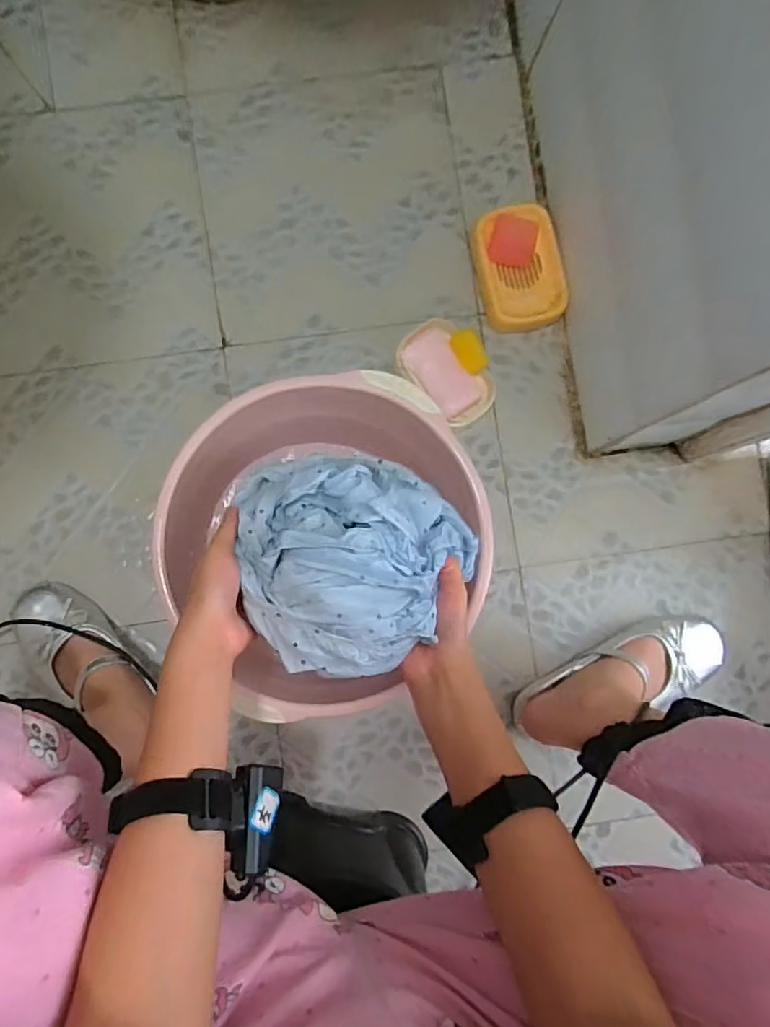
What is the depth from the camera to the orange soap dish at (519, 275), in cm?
64.0
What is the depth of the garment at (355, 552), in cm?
45.3
